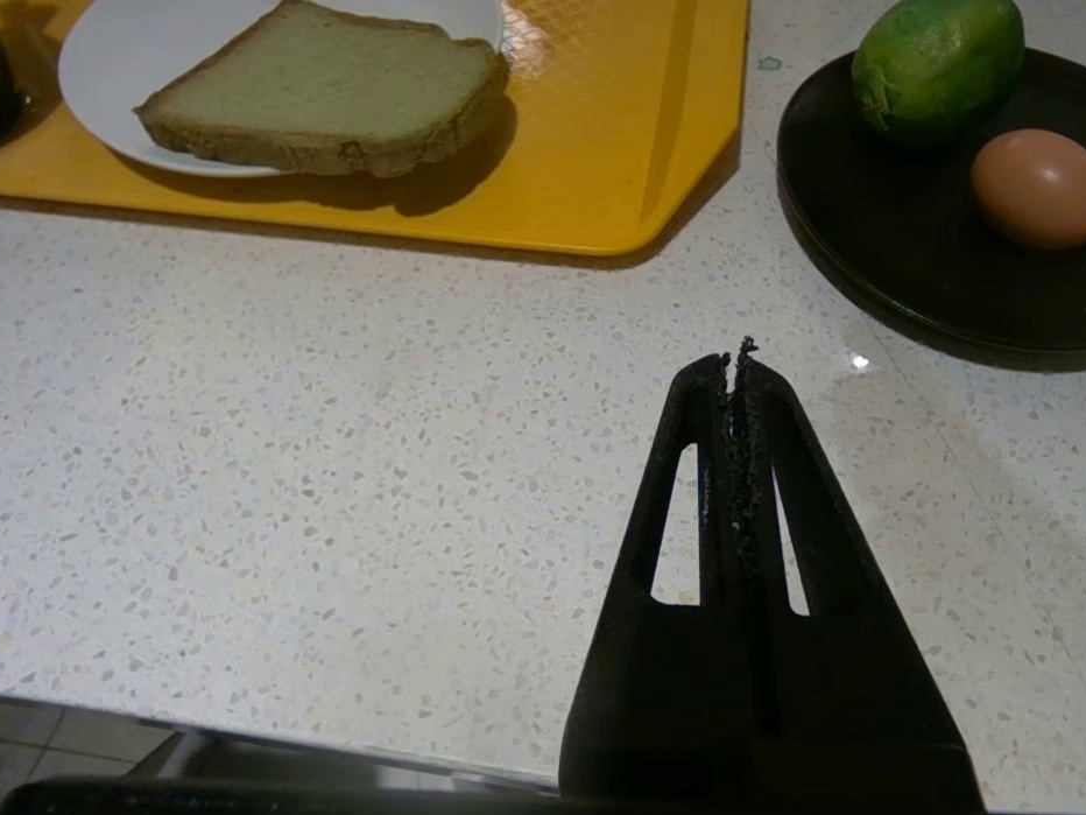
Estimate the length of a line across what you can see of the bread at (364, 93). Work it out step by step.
True size ≈ 14.0 cm
Endpoints: (190, 70), (496, 112)
Apparent size = √((496 - 190)² + (112 - 70)²) = 309 px
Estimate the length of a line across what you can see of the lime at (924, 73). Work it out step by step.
True size ≈ 7.1 cm
Endpoints: (852, 73), (1018, 73)
Apparent size = 1018 - 852 = 166 px
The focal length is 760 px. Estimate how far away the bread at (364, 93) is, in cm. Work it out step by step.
Depth = focal length · true size / apparent size = 760 · 14.0 / 309 = 34.4 cm
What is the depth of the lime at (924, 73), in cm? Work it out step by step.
Depth = focal length · true size / apparent size = 760 · 7.1 / 166 = 32.5 cm
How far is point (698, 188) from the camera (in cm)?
33.9
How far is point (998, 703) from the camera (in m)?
0.222
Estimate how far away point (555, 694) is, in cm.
22.4
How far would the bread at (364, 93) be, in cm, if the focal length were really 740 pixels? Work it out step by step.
Depth = focal length · true size / apparent size = 740 · 14.0 / 309 = 33.5 cm
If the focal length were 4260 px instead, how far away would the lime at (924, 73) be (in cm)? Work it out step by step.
Depth = focal length · true size / apparent size = 4260 · 7.1 / 166 = 182.2 cm
